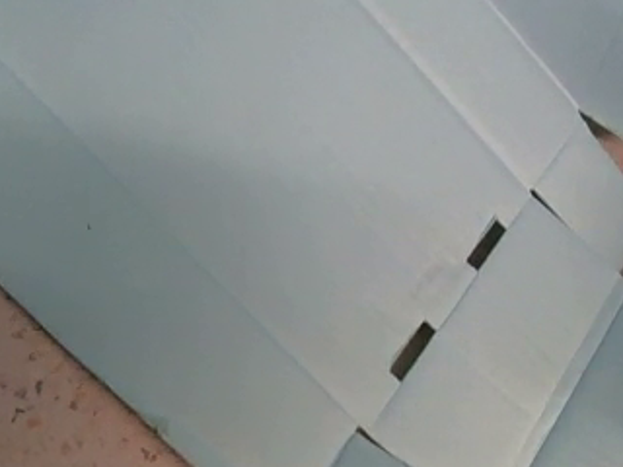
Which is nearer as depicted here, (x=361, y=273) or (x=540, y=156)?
(x=361, y=273)

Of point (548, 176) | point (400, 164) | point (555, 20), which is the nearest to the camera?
point (400, 164)

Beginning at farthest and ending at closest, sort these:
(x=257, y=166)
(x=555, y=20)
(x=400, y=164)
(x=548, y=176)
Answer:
(x=555, y=20), (x=548, y=176), (x=400, y=164), (x=257, y=166)

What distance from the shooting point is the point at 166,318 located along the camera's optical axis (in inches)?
7.35

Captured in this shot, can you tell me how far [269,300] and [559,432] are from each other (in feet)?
0.35

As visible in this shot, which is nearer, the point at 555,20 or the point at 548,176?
the point at 548,176

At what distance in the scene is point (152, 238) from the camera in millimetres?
191

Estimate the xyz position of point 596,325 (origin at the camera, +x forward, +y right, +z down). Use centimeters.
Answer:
(26.7, 10.0, 3.2)

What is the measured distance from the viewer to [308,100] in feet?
0.76

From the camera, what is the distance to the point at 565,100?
0.986 ft

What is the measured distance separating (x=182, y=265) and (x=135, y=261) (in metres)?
0.01

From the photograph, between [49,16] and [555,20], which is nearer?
[49,16]

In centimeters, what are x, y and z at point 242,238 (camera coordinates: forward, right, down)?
(20.5, -1.9, 0.1)

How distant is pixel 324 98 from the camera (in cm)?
23.4

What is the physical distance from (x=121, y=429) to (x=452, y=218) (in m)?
0.13

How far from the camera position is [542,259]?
0.27 m

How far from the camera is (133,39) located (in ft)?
0.67

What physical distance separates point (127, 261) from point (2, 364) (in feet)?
0.12

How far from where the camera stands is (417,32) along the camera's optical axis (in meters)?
0.27

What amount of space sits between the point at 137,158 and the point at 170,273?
0.03 m

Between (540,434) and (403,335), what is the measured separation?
57mm

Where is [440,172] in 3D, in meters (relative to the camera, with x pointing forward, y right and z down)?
(0.252, 0.043, -0.020)

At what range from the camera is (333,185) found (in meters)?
0.23
